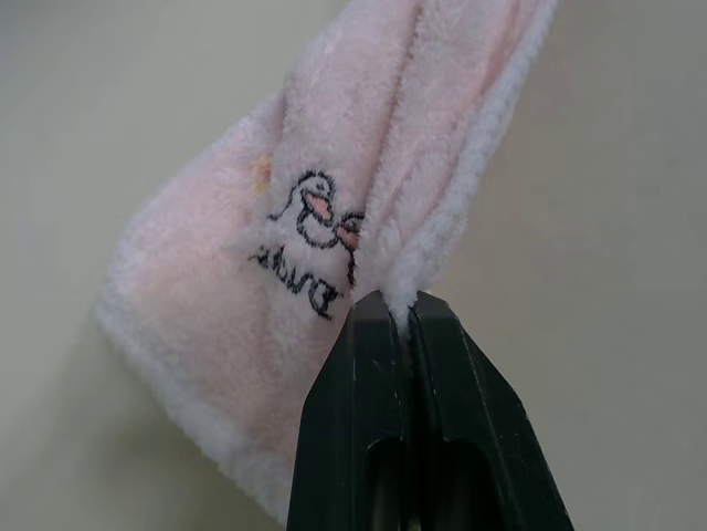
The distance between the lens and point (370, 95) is 13.1 cm.
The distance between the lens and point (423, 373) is 6.7 cm.
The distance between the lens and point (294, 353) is 11.7 cm.
